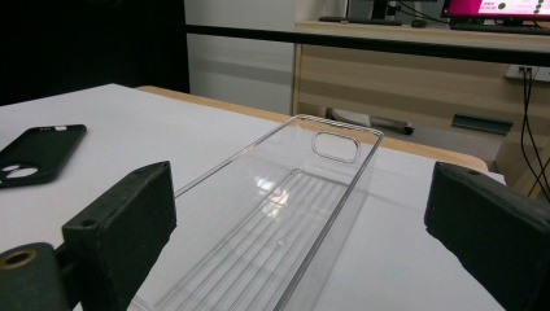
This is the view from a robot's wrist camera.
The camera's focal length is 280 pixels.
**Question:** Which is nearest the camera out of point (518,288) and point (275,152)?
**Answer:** Point (518,288) and point (275,152) differ in depth, and the closer of them is point (518,288).

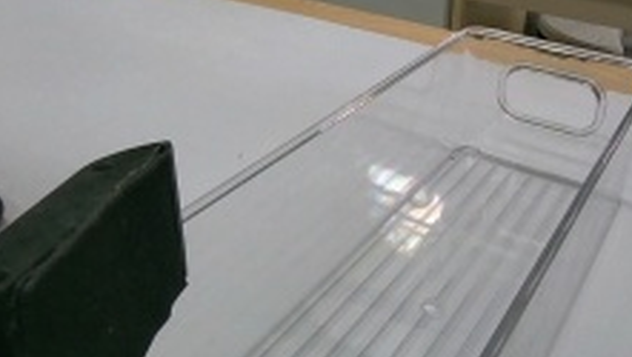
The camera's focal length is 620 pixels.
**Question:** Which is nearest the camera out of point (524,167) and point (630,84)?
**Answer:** Point (524,167) and point (630,84) differ in depth, and the closer of them is point (630,84).

